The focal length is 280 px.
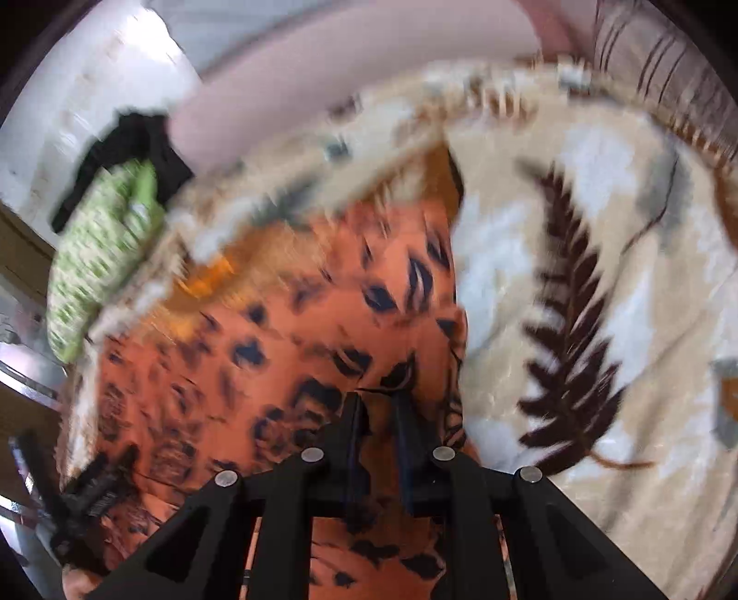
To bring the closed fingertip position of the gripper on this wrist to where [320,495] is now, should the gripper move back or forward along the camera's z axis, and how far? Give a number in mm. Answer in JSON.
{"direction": "back", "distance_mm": 63}

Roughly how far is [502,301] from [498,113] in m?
0.223

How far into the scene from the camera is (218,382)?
18.1 centimetres

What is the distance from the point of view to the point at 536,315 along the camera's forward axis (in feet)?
0.457

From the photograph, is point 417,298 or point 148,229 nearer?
point 417,298

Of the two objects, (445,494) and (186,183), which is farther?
(186,183)

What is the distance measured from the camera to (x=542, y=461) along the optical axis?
4.24 inches

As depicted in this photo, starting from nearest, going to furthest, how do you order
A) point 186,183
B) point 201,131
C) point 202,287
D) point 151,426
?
point 151,426 < point 202,287 < point 201,131 < point 186,183

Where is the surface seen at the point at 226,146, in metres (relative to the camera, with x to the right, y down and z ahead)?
(-0.238, -0.287, 0.346)

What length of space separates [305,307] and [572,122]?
0.311 meters

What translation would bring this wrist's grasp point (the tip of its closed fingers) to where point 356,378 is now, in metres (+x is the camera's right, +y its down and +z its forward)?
(-0.010, -0.007, 0.025)

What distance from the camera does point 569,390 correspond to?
116 millimetres

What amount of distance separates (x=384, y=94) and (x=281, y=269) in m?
0.288

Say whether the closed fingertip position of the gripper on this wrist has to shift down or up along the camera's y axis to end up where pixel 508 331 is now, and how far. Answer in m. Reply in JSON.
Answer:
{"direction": "up", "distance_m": 0.033}

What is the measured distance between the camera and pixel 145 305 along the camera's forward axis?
30.4 centimetres

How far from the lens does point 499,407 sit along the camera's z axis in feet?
0.421

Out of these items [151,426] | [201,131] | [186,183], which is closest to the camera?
[151,426]

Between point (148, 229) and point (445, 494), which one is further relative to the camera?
point (148, 229)

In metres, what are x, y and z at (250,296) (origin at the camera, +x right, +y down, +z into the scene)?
(-0.102, -0.023, 0.218)

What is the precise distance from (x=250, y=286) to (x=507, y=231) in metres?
0.205

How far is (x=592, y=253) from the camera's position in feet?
0.448

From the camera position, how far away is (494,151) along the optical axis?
7.70 inches

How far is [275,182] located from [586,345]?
34.3 cm

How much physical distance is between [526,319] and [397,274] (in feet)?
0.267

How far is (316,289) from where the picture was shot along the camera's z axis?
0.629 feet

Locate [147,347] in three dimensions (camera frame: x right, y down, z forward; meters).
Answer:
(-0.255, 0.026, 0.245)

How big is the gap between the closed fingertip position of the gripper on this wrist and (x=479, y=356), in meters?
0.060
